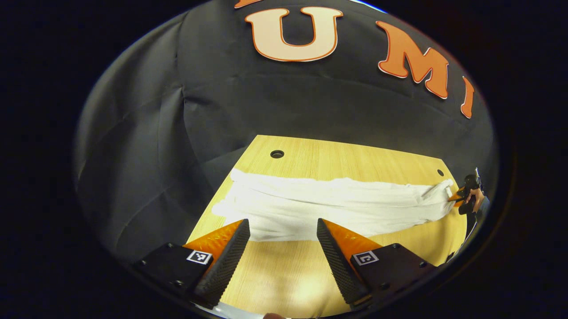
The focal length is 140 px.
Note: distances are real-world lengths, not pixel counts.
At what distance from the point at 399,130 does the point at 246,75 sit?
534mm

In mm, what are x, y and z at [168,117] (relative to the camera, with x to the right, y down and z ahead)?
(-393, -175, 345)

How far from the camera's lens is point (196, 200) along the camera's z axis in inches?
21.84

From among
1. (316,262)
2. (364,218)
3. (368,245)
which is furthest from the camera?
(364,218)

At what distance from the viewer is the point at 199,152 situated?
48.6 cm

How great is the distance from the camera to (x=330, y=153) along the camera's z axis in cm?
47.8

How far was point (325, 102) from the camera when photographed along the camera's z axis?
37.6cm

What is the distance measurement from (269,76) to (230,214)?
42.5cm

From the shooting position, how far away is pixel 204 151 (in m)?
0.494

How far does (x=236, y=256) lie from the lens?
0.300ft

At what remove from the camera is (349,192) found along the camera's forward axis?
1.099 feet

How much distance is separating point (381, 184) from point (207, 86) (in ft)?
2.100

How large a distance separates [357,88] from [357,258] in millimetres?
400

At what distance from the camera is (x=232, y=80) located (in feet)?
1.161

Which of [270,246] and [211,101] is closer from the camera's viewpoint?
[270,246]

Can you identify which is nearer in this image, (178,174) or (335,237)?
(335,237)

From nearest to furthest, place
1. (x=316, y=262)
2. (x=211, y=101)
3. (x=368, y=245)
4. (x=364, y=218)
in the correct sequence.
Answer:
(x=368, y=245) → (x=316, y=262) → (x=364, y=218) → (x=211, y=101)

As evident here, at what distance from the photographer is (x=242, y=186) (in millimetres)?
367

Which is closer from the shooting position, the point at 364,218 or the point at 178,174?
the point at 364,218

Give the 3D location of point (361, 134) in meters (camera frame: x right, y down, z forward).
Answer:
(0.275, -0.110, 0.435)

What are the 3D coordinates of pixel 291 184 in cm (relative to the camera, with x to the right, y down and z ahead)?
(2.2, 6.7, 37.2)

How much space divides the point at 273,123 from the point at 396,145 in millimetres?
489

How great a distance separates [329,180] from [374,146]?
0.863ft
